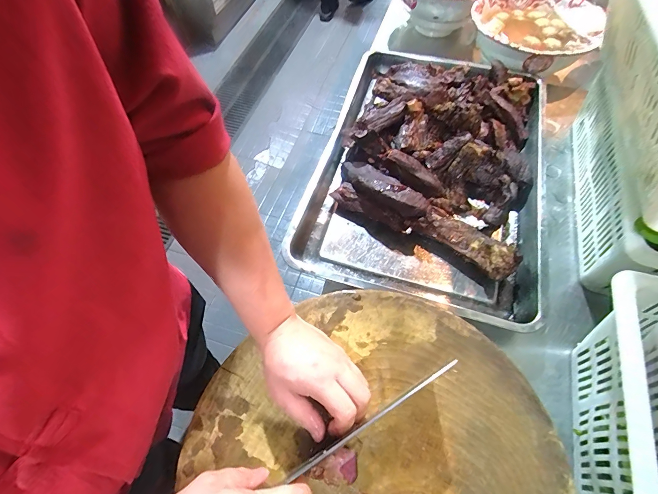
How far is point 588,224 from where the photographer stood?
0.588m

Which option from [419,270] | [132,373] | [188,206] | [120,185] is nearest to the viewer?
[120,185]

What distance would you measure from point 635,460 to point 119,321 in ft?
1.576

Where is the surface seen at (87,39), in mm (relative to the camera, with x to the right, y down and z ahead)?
(-124, -107, 175)

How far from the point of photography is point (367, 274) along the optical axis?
56.1cm

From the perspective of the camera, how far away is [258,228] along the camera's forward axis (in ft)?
1.180

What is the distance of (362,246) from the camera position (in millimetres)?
589

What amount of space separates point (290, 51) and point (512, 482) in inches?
109.19

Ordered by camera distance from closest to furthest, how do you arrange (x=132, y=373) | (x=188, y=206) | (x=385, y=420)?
(x=132, y=373), (x=188, y=206), (x=385, y=420)

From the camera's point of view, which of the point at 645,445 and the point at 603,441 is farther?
the point at 603,441

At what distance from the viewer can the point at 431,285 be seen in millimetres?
548

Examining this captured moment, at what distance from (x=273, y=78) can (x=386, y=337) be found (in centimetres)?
225.5

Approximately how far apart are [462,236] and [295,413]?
38.5 cm

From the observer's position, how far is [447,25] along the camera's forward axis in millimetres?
930

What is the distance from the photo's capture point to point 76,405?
0.711ft

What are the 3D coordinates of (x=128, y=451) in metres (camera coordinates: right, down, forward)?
(-0.144, 0.146, 0.245)

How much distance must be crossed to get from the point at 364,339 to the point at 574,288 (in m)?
0.395

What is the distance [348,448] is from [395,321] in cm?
15.4

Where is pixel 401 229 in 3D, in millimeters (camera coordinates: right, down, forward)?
(125, -30, 588)

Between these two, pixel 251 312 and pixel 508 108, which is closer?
pixel 251 312

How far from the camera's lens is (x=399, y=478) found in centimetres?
36.6

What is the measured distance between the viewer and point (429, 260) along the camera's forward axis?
22.42 inches

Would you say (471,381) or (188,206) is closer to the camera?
(188,206)
